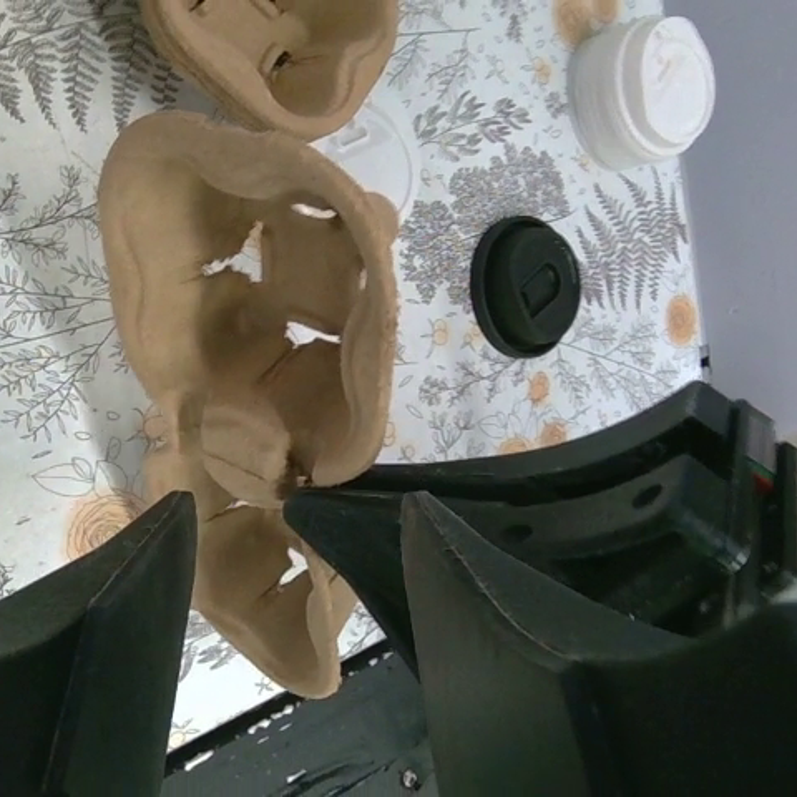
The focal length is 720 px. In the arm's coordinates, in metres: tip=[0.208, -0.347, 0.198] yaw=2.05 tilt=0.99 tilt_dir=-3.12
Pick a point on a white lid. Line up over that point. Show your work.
White lid: pixel (374, 148)
Going straight down, the gripper lands at: (58, 441)
Error right in the picture ≈ 0.153 m
Error up in the picture ≈ 0.148 m
Picture right, in the arm's axes = (cos(yaw), sin(yaw)) = (cos(2.05), sin(2.05)) = (-0.461, 0.887)
Picture up, in the arm's axes = (-sin(yaw), cos(yaw)) = (-0.887, -0.461)
Move = error right × picture right + error up × picture up = 0.153 × (-0.461, 0.887) + 0.148 × (-0.887, -0.461) = (-0.202, 0.067) m
Goal = tip + move = (0.208, -0.347) + (-0.202, 0.067) = (0.006, -0.280) m
Length of the move = √((-0.202)² + 0.067²) = 0.213 m
Already lined up (within 0.02 m)? 0.213 ≥ 0.02, so no
